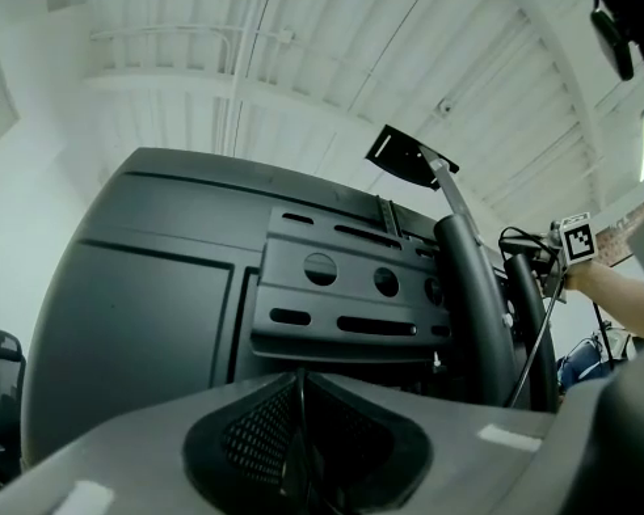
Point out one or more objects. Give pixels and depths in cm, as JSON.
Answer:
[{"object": "slotted bracket", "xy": [339, 295], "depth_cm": 16.3}]

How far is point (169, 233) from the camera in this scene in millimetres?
216

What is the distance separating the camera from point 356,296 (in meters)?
0.168

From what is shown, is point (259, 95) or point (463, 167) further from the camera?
point (463, 167)

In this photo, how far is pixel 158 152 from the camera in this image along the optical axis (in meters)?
0.295

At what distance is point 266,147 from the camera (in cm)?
156.4

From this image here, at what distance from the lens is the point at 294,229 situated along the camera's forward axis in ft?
0.606

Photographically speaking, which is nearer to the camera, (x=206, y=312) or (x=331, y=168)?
(x=206, y=312)

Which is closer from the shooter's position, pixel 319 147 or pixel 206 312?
pixel 206 312

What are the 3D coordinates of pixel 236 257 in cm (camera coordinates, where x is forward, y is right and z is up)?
(23.5, -10.6, 0.1)

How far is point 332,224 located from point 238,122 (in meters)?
1.683

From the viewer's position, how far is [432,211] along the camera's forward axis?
2.222 meters

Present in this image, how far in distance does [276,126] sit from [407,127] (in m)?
1.031

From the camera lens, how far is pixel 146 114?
3.596 feet

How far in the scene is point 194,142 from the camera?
1.421m

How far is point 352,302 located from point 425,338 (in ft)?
0.275

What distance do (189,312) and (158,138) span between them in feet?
6.739

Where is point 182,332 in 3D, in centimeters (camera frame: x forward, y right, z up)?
(16.7, -14.2, -7.6)
